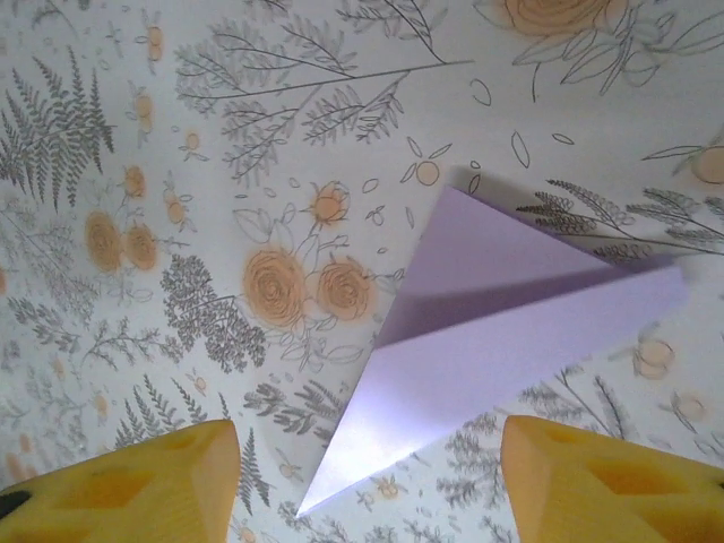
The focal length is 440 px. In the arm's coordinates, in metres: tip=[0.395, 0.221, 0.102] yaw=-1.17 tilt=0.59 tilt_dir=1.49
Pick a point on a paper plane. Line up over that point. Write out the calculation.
Paper plane: pixel (501, 304)
Where the gripper would land: (481, 333)
Error right in the image ≈ 0.006 m
Error up in the image ≈ 0.011 m
Image right, in the arm's axes = (cos(yaw), sin(yaw)) = (cos(-1.17), sin(-1.17)) = (0.390, -0.921)
Image up, in the arm's axes = (-sin(yaw), cos(yaw)) = (0.921, 0.390)
Move = error right × image right + error up × image up = 0.006 × (0.390, -0.921) + 0.011 × (0.921, 0.390) = (0.012, -0.001) m
New position = tip + move = (0.395, 0.221) + (0.012, -0.001) = (0.407, 0.220) m
Length of the move = √(0.012² + (-0.001)²) = 0.012 m
Lined up to begin with (within 0.02 m)? 0.012 < 0.02, so yes
